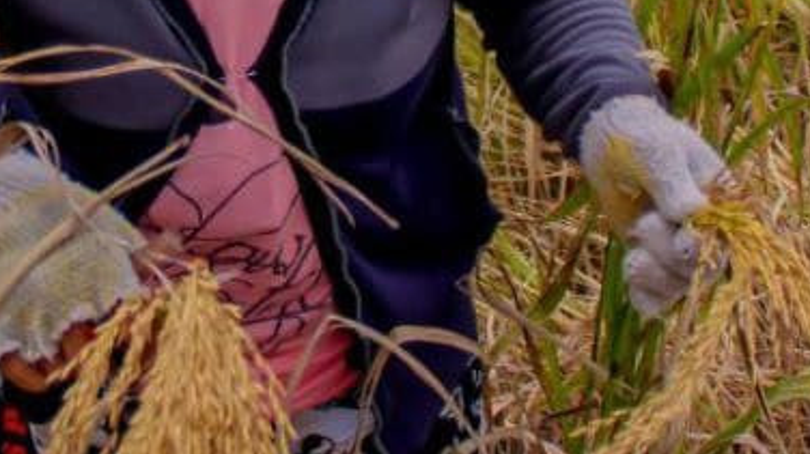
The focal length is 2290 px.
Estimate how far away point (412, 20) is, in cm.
166.8
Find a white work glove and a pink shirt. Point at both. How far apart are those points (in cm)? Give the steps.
White work glove: at (31, 274), depth ≈ 132.7 cm
Pink shirt: at (233, 155), depth ≈ 164.1 cm
Gap across the image ≈ 11.7 cm
Depth gap = 164.1 - 132.7 = 31.4 cm
Total distance = √(gap across the image² + depth gap²) = √(11.7² + 31.4²) = 33.5 cm
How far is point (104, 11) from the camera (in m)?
1.608
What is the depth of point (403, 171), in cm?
169.2
